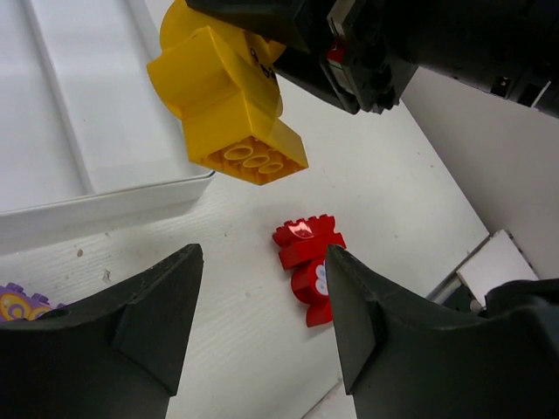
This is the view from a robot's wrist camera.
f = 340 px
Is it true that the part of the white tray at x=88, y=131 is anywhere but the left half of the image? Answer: No
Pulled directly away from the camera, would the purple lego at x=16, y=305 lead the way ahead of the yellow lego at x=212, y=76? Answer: Yes
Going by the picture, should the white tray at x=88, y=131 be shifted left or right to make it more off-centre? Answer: Left
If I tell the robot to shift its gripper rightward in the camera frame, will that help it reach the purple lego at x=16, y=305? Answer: No
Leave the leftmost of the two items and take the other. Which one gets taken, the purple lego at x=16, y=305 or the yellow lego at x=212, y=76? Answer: The yellow lego
